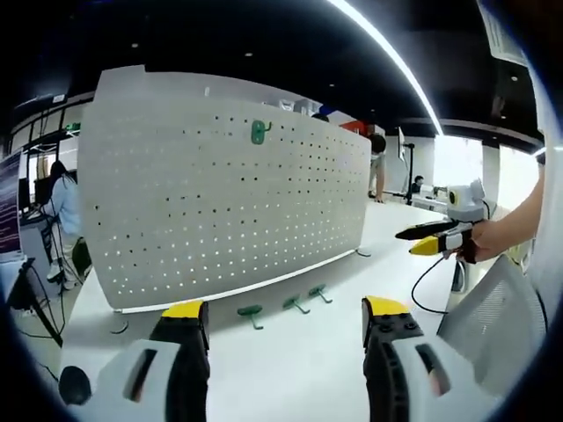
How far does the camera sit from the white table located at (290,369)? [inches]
Depth: 7.5 inches.

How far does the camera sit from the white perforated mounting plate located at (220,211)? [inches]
Depth: 11.9 inches.

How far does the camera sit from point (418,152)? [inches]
Depth: 163.7 inches.

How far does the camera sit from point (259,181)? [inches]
Depth: 13.1 inches.

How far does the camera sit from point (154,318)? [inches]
Depth: 9.3 inches.

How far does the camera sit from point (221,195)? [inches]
Depth: 11.7 inches.

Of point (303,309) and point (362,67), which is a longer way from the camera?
Point (362,67) is the farther one.

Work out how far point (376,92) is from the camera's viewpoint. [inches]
Looks like 107.7 inches.

